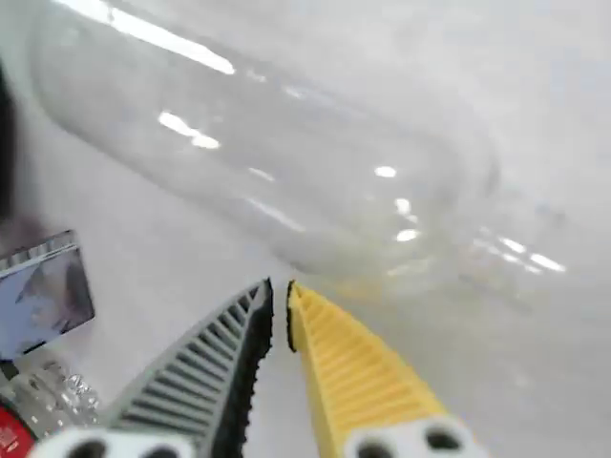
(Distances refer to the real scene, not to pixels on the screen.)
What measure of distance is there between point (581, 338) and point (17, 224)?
0.905 ft

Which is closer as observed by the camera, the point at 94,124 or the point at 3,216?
the point at 94,124

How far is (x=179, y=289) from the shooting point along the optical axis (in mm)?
188

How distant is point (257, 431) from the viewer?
0.205m

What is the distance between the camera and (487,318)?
0.117 m

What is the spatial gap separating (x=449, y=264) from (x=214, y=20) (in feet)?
0.313

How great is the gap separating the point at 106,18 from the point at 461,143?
12.3 cm

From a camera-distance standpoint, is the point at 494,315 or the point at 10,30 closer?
the point at 494,315

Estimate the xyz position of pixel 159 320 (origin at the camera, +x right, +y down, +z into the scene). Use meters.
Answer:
(-0.071, 0.044, 0.209)

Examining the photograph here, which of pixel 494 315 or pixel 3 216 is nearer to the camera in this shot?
pixel 494 315

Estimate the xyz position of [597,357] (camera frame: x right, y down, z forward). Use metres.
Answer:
(0.071, 0.031, 0.106)

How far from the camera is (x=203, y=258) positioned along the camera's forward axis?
6.65 inches

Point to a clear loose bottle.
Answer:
(286, 161)

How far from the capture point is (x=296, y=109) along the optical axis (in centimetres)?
12.1

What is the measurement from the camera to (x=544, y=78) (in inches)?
3.49

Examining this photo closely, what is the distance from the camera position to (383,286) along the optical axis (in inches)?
5.15

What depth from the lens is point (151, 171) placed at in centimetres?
16.3

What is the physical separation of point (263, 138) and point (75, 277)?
155 mm

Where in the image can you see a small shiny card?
(42, 296)
